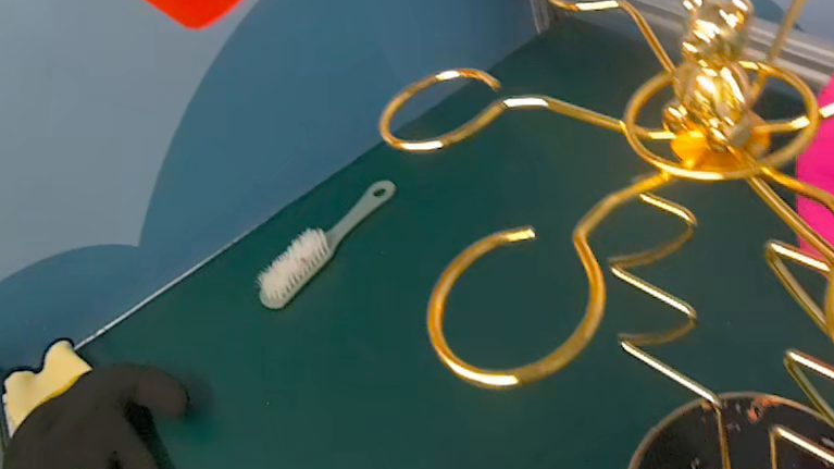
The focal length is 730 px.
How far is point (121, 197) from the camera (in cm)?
75.1
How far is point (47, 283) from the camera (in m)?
0.736
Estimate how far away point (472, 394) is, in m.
0.559
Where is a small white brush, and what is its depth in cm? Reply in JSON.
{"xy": [283, 276], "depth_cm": 69.0}
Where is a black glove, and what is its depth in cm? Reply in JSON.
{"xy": [81, 463], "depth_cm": 55.5}
